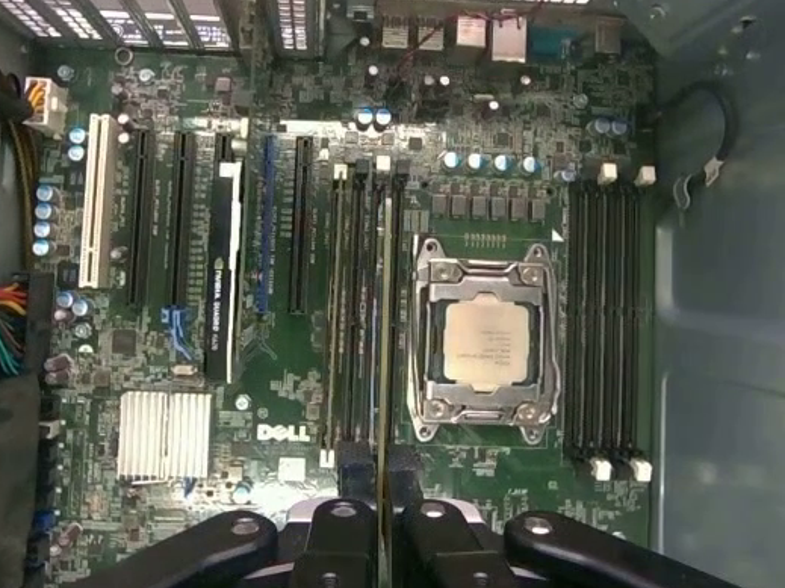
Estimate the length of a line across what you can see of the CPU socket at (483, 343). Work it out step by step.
Real size ≈ 8.3 cm
Opposite edges: (481, 424), (486, 260)
Size in the image = √((486 − 481)² + (424 − 260)²) = 164 px
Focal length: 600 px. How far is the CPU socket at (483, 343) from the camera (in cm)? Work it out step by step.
Depth = focal length × real size / size in the image = 600 × 8.3 / 164 = 30.4 cm
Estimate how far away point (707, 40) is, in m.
0.250
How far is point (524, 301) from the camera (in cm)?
30.5
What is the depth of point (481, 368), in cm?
30.1
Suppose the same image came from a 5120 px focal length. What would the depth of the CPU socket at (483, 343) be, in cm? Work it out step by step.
Depth = focal length × real size / size in the image = 5120 × 8.3 / 164 = 259.1 cm
